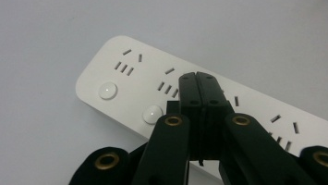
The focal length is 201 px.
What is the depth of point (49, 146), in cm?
17.8
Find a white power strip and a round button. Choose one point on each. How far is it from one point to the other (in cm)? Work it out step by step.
White power strip: pixel (125, 86), depth: about 15.9 cm
Round button: pixel (153, 114), depth: about 14.7 cm
Gap across the image: about 3.2 cm
Depth gap = 15.9 - 14.7 = 1.2 cm
Distance = sqrt(gap across the image^2 + depth gap^2) = sqrt(3.2^2 + 1.2^2) = 3.4 cm
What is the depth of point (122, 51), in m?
0.171
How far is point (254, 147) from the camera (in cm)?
6.1
